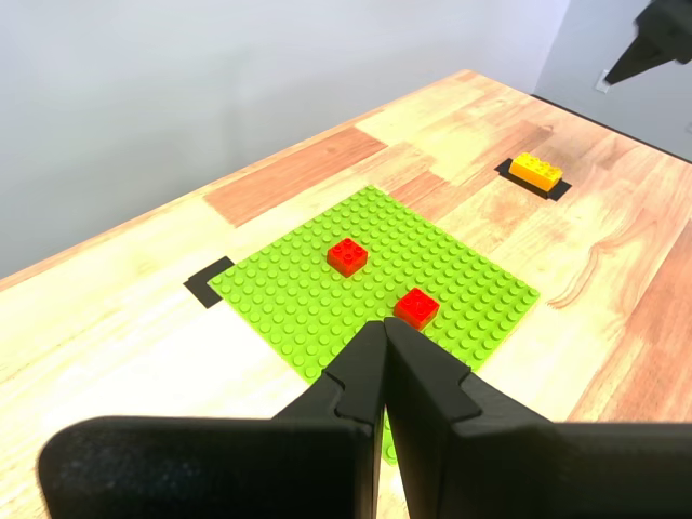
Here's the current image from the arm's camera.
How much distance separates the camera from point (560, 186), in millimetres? Roughly 610 millimetres.
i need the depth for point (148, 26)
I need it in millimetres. Its depth is about 881 millimetres.
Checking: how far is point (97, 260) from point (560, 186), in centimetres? approx 60.7 centimetres
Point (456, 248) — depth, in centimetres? About 50.4 centimetres.
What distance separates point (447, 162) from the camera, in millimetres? 635 millimetres.
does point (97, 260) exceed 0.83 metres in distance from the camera No
